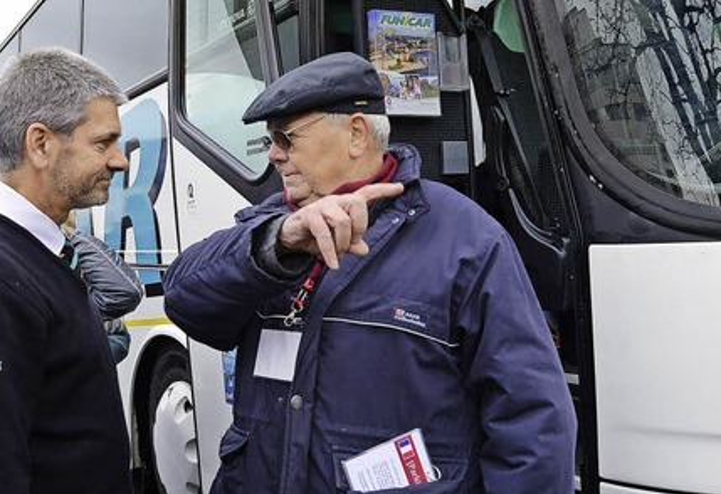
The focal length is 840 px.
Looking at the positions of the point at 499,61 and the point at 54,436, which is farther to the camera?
the point at 499,61

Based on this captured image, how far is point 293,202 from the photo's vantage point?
1814 millimetres

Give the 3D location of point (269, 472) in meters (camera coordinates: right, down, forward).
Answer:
(-0.18, 0.46, 1.67)

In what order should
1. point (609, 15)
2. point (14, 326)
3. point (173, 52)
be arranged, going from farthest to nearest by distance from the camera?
point (173, 52)
point (609, 15)
point (14, 326)

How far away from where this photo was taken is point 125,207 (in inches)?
179

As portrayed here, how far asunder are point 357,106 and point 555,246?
1.68 m

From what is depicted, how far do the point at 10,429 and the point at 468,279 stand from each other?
0.90 meters

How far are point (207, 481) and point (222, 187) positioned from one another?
1.19 meters

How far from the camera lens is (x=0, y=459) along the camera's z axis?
1509mm

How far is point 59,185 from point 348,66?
666 millimetres

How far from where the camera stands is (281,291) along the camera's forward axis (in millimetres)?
1600

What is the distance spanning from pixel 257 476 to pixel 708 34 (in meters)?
1.37

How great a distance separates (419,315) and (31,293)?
762 millimetres

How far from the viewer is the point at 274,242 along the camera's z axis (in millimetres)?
1538

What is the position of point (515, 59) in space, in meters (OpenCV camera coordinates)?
(0.68, -0.82, 3.78)

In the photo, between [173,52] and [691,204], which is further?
[173,52]

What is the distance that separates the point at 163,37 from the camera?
4119 mm

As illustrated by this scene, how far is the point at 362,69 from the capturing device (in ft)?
5.85

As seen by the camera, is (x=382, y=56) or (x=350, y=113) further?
(x=382, y=56)

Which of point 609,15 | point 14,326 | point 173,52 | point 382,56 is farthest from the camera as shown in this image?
point 173,52

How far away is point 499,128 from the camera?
371 cm

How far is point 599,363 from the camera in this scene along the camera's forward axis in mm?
1881

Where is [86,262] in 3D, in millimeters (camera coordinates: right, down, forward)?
(-934, 54, 2824)
